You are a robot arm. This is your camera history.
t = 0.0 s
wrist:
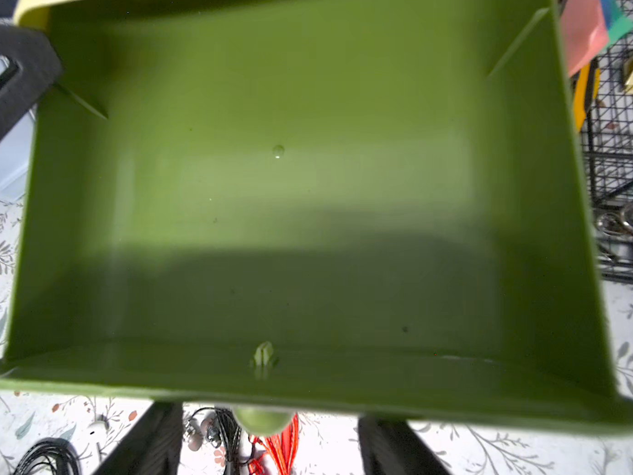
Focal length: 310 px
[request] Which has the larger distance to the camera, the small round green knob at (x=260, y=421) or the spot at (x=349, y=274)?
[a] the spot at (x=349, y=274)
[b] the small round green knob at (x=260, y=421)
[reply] [a]
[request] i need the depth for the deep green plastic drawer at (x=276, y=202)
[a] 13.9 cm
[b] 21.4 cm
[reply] [a]
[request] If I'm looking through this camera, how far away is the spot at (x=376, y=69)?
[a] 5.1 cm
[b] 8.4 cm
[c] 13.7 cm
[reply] [c]
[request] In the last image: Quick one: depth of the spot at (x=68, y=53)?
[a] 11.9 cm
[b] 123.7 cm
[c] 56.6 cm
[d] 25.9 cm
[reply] [a]
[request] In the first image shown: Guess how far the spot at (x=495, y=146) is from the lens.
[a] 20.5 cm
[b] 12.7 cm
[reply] [b]
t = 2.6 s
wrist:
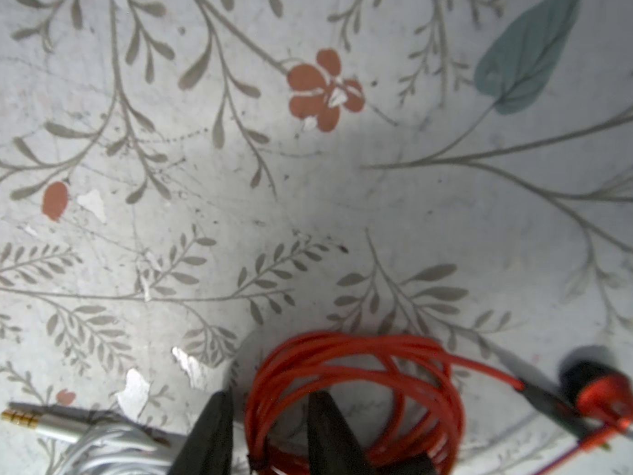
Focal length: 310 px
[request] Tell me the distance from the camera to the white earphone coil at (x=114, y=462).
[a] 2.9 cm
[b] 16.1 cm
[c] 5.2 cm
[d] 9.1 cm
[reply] [d]
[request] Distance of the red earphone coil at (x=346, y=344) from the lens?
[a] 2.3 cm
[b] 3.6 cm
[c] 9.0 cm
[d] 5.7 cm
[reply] [c]
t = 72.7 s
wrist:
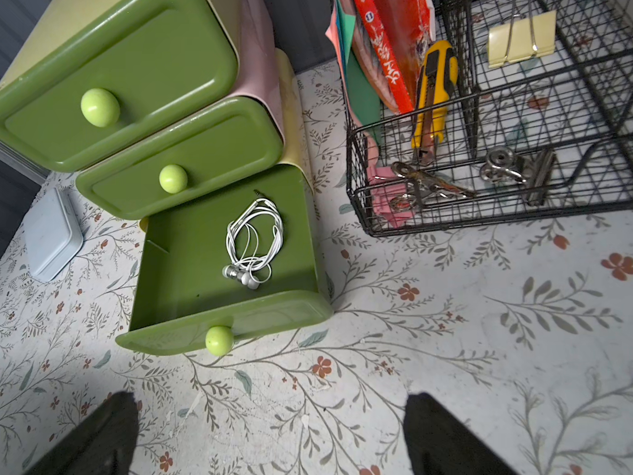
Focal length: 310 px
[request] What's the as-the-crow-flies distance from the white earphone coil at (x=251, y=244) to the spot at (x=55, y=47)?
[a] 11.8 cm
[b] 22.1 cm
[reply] [b]
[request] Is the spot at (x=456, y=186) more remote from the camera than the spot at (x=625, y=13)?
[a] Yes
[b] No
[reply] [b]
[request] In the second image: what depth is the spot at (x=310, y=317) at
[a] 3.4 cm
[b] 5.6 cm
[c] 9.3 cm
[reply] [c]
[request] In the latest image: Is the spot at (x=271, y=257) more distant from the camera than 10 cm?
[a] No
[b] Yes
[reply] [b]
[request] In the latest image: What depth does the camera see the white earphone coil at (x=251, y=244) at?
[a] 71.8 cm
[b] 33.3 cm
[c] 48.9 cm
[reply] [b]
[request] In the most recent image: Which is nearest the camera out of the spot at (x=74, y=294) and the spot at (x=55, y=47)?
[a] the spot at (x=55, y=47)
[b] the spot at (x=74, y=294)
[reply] [a]
